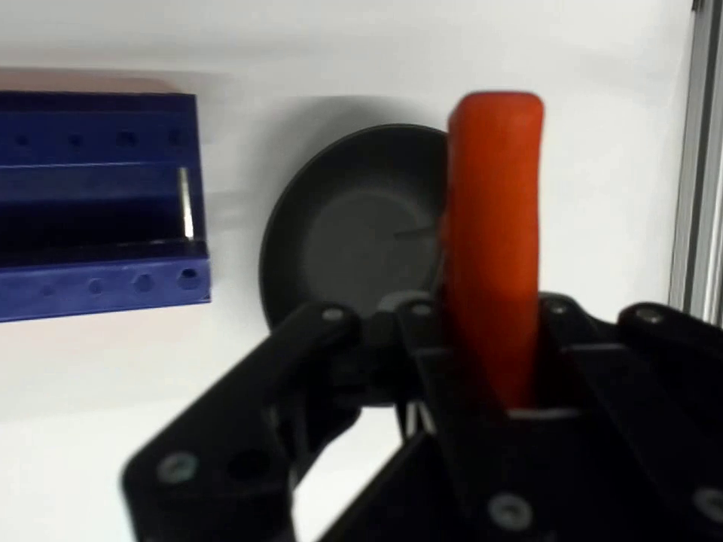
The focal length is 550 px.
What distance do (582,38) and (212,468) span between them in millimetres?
412

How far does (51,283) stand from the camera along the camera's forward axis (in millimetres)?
287

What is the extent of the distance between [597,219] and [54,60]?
378 mm

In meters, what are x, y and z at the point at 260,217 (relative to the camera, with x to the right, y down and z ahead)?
(-0.065, -0.034, 0.360)

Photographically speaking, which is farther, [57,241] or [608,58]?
[608,58]

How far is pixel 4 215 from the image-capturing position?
323 millimetres

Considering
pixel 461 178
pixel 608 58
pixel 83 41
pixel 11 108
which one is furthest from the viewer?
pixel 608 58

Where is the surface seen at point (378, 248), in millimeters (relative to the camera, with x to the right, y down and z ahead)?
(12, -15, 376)

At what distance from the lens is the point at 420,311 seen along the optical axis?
0.130 meters

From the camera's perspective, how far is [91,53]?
32.5 centimetres

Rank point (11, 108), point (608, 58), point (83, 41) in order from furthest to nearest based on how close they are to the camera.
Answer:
1. point (608, 58)
2. point (83, 41)
3. point (11, 108)

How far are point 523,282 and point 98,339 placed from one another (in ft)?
0.999

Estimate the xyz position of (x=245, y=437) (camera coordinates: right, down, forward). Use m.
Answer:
(-0.018, 0.026, 0.086)

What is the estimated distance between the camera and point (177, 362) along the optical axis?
361 millimetres

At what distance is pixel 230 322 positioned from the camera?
366 millimetres

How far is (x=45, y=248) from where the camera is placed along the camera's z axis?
32.9 cm

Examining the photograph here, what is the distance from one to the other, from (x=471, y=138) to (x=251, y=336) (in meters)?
0.276

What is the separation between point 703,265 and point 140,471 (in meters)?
0.469

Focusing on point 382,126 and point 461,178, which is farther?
point 382,126

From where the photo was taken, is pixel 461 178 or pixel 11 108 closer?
pixel 461 178

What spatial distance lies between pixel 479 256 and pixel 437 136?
0.227 meters

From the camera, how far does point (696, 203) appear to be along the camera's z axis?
1.396 feet

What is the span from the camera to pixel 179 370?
36.2cm
